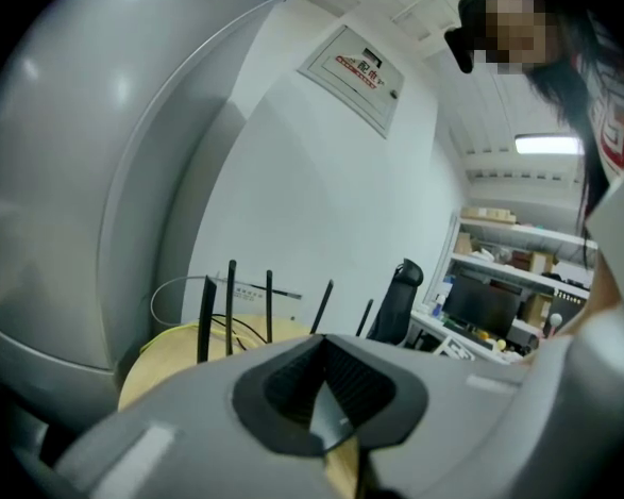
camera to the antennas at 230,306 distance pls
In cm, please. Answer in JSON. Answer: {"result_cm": 19.7}
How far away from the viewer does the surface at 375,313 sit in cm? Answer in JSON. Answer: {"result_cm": 76.3}
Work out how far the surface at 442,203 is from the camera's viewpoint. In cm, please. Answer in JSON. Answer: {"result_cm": 113.1}
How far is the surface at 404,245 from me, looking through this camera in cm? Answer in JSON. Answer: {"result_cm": 75.4}
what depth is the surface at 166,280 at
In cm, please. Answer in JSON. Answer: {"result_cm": 49.7}
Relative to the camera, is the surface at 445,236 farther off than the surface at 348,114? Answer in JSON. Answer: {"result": true}
